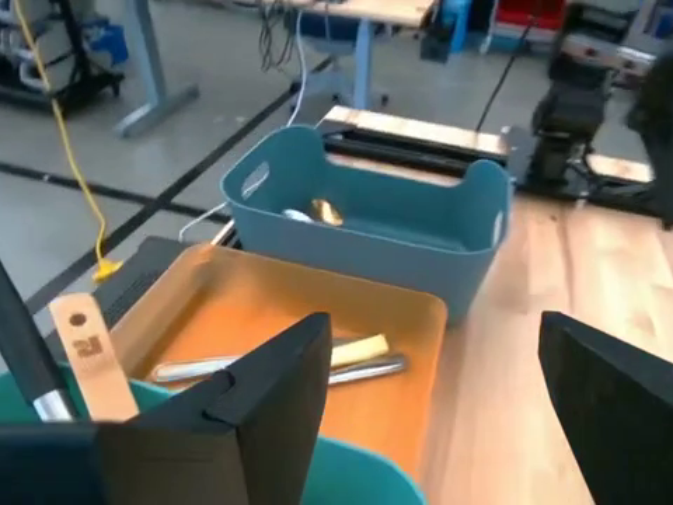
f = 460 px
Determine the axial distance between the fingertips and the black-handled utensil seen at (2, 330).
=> That'd be 12.6 cm.
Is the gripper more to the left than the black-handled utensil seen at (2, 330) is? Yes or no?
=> no
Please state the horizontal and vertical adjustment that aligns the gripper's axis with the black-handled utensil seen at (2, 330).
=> Move 23.3 cm to the left and 7.0 cm down.
